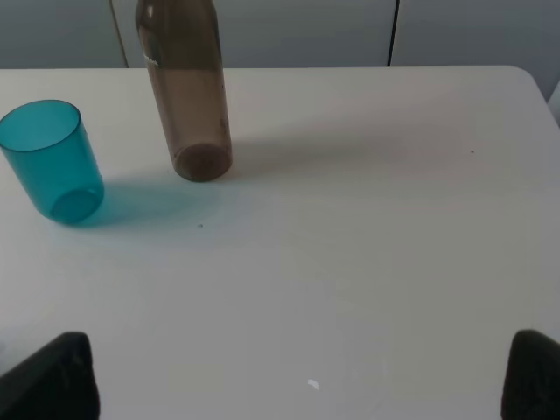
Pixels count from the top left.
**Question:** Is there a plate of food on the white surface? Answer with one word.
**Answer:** No

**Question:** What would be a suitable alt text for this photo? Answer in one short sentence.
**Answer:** A translucent teal cup and a brown bottle stand on a white table, with dark gripper tips at the lower corners.

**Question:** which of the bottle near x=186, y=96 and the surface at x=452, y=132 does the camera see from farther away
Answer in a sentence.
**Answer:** Seen from the camera, of the bottle near x=186, y=96 and the surface at x=452, y=132 the further one is the surface at x=452, y=132.

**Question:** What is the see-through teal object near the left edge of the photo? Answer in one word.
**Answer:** Cup

